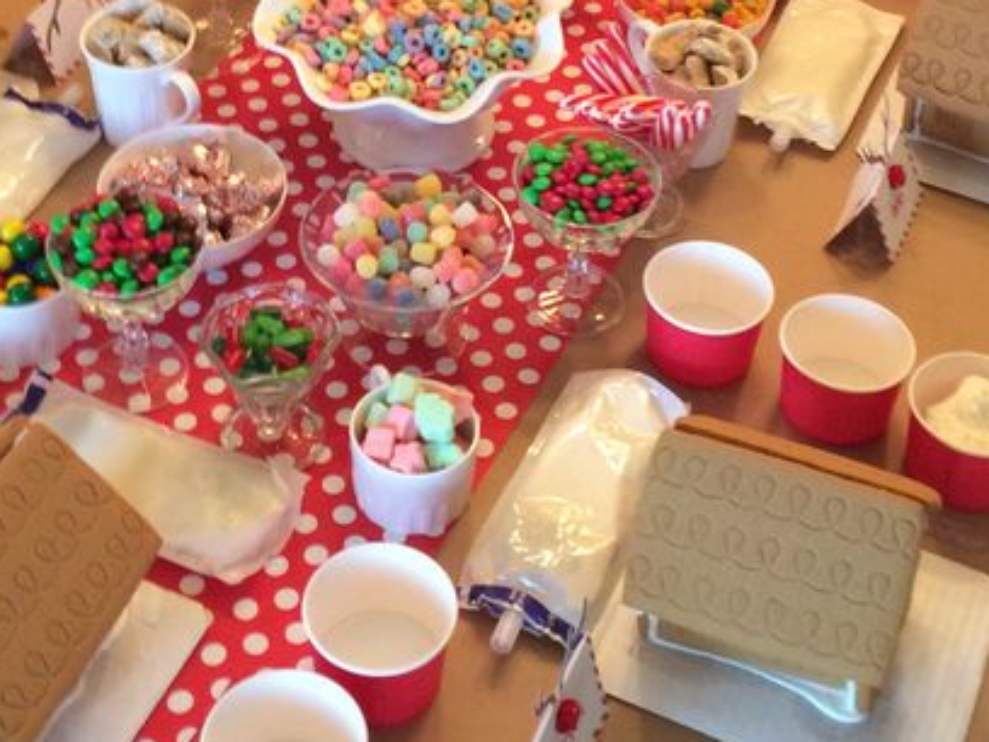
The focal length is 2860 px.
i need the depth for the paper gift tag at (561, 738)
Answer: 60.4 inches.
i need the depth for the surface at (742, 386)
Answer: 70.6 inches.
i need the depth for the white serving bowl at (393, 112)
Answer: 73.5 inches.
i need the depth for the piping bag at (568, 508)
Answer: 66.9 inches.
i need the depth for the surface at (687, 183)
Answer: 76.8 inches.
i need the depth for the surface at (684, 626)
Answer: 62.6 inches.
